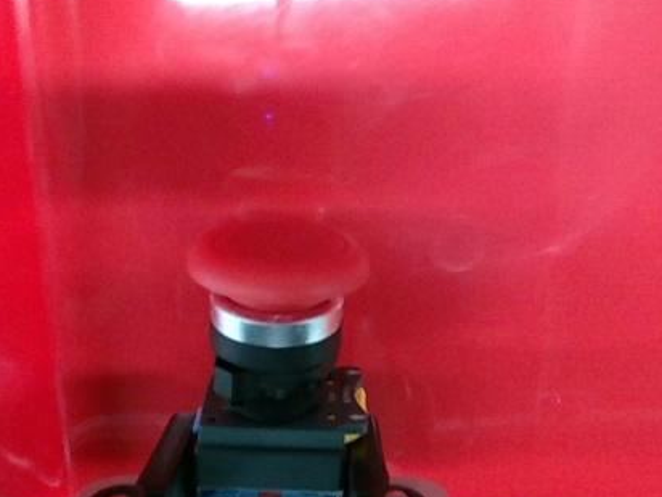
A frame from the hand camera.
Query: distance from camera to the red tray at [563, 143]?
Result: 16.4 centimeters from the camera.
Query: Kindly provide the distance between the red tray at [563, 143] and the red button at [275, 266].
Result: That's roughly 8.4 centimeters.
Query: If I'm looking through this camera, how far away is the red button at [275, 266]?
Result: I'd say 13.7 centimeters.
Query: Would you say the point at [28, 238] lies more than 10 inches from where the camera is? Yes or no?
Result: No
